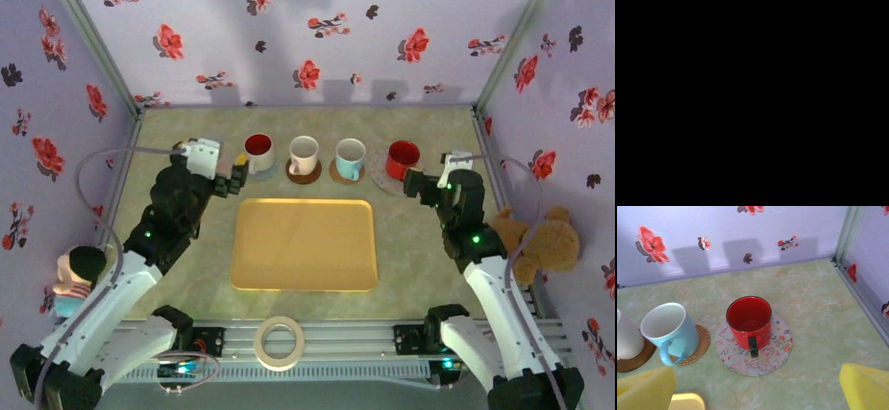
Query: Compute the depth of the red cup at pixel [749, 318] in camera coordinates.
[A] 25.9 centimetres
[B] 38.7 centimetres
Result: [B]
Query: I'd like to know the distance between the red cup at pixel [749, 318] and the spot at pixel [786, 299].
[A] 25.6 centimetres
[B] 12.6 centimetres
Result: [B]
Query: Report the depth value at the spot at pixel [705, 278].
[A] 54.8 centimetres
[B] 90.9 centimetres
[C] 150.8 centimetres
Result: [A]
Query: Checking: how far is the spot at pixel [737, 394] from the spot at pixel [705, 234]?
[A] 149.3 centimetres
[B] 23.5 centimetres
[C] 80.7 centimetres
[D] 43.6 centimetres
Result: [D]
